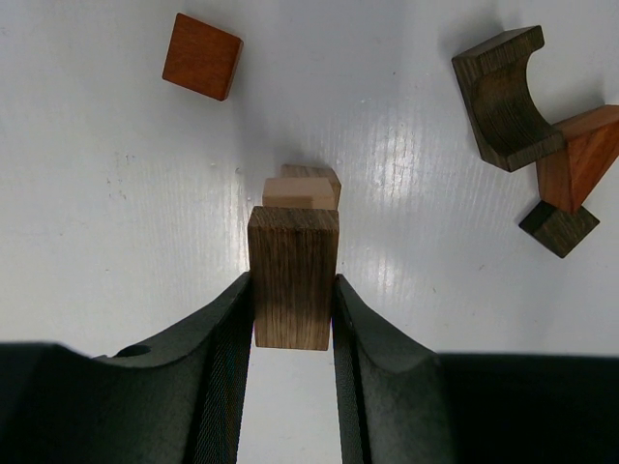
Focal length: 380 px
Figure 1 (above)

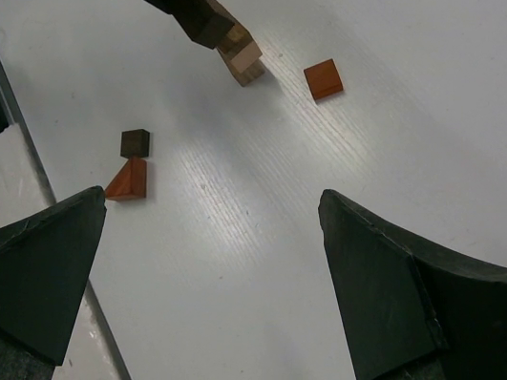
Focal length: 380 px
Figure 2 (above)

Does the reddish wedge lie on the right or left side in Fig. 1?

right

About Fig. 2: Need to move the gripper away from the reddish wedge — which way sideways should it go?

right

